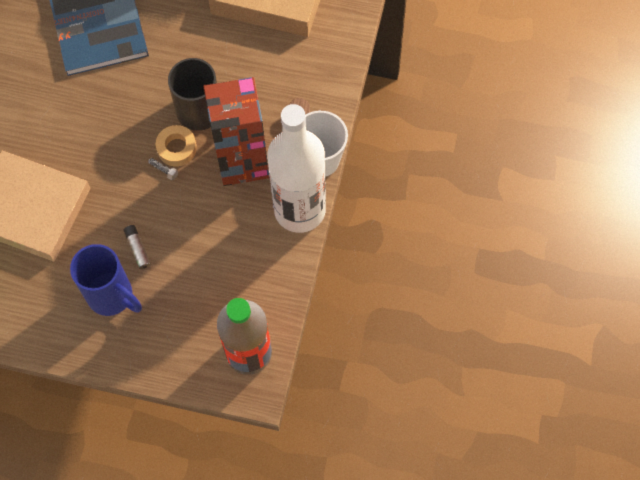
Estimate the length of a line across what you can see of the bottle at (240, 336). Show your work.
True size: about 6.1 cm
Edge pixels: (221, 341), (267, 330)
Size in pixels = sqrt((267 - 221)^2 + (341 - 330)^2) = 47 px
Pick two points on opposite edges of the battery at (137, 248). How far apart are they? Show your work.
True size: about 6.8 cm
Edge pixels: (128, 226), (145, 268)
Size in pixels = sqrt((145 - 128)^2 + (268 - 226)^2) = 45 px
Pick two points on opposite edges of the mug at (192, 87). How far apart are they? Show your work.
True size: about 10.9 cm
Edge pixels: (192, 58), (192, 129)
Size in pixels = 129 - 58 = 71 px
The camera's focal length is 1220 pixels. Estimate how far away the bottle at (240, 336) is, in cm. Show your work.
Distance = focal length * true size / size in pixels = 1220 * 6.1 / 47 = 158.3 cm
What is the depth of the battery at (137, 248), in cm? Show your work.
Distance = focal length * true size / size in pixels = 1220 * 6.8 / 45 = 184.4 cm
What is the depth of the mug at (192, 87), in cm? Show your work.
Distance = focal length * true size / size in pixels = 1220 * 10.9 / 71 = 187.3 cm
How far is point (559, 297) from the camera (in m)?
2.39
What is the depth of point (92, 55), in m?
1.87
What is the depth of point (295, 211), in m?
1.70
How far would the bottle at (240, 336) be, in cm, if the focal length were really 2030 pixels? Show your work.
Distance = focal length * true size / size in pixels = 2030 * 6.1 / 47 = 263.5 cm
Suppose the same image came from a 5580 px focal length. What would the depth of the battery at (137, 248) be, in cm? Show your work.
Distance = focal length * true size / size in pixels = 5580 * 6.8 / 45 = 843.2 cm
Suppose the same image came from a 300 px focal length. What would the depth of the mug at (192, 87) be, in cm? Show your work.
Distance = focal length * true size / size in pixels = 300 * 10.9 / 71 = 46.1 cm
